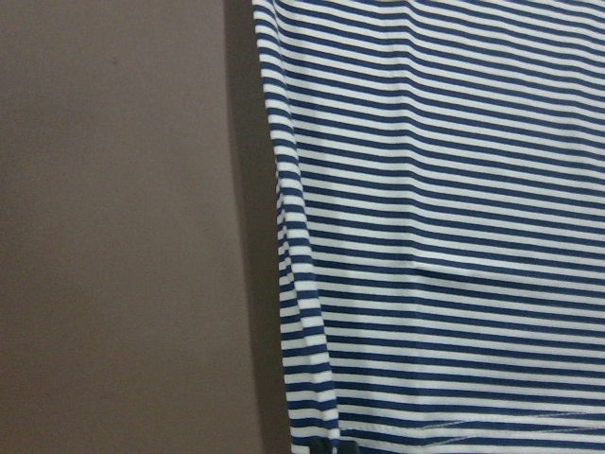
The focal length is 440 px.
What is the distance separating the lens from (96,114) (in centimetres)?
18.4

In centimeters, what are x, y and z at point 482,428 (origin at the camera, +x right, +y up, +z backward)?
(8.2, -9.1, -20.0)

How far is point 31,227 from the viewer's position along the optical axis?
0.17 metres

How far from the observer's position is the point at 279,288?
7.46 inches

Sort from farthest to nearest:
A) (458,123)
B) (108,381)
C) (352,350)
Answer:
(458,123), (352,350), (108,381)

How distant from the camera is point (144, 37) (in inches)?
7.54

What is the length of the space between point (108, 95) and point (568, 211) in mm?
227

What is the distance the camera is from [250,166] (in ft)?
0.63

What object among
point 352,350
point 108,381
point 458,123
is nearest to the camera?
point 108,381

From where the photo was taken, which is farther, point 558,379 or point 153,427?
point 558,379

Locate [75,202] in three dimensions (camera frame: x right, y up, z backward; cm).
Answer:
(-9.3, 1.1, -17.9)

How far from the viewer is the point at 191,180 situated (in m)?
0.19

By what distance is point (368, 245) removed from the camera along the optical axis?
20.2 centimetres

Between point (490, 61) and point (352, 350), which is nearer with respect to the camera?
point (352, 350)

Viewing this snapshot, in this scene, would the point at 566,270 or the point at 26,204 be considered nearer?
the point at 26,204

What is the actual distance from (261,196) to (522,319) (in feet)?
0.46

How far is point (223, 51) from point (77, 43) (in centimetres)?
6.1

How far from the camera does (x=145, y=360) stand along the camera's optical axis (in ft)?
0.58

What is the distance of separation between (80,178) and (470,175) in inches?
7.00

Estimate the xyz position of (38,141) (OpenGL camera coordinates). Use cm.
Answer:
(-10.8, 3.6, -17.9)

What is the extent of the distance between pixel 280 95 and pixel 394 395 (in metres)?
0.14

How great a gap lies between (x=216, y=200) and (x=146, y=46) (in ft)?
0.24

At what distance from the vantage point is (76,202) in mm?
179
